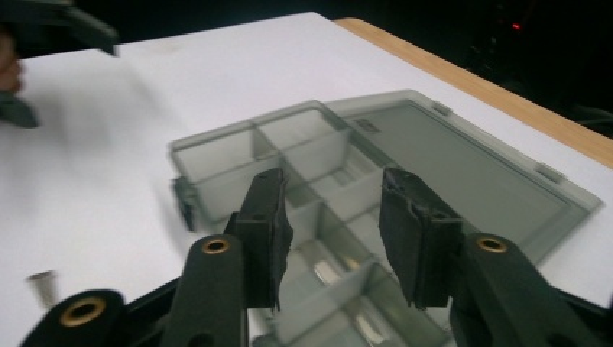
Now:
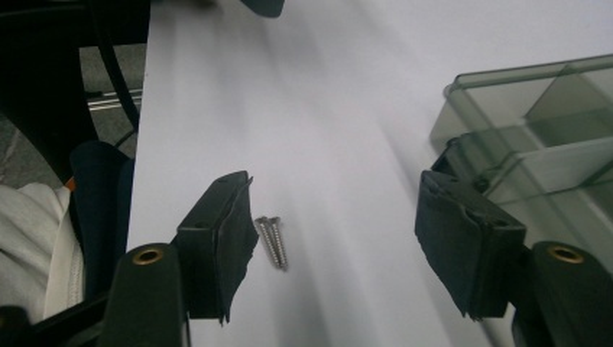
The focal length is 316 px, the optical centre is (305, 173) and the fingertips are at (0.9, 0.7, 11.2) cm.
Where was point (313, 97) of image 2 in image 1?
[96, 172]
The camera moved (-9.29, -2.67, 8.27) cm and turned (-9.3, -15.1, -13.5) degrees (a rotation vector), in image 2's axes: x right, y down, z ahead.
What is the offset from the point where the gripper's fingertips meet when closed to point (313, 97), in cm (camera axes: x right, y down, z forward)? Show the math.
In image 1: (96, 172)
Lens distortion: small
With the camera's turn undone = (96, 172) rotated by (9.3, 15.1, 13.5) degrees = (207, 89)
Disparity in x = 207 - 313 = -106 px
Pixels from centre = 207 - 305 = -98 px
Depth = (focal length * move right - pixels from centre * move ahead) / disparity = (316 * (-9.29) - (-98) * 8.27) / (-106) = (-2935.64 - (-810.46)) / (-106) = -2125.18 / (-106) = 20.0 cm
Right of the camera = (x - centre x) * depth / focal length = (313 - 305) * 20.0 / 316 = 0.5 cm
Down from the camera = (y - centre y) * depth / focal length = (97 - 173) * 20.0 / 316 = -4.8 cm
Offset = (right, down, depth) - fingertips = (0.5, -4.8, 20.0) - (0.9, 0.7, 11.2) = (-0.4, -5.5, 8.8) cm
Would closing now pinch that exact spot? no
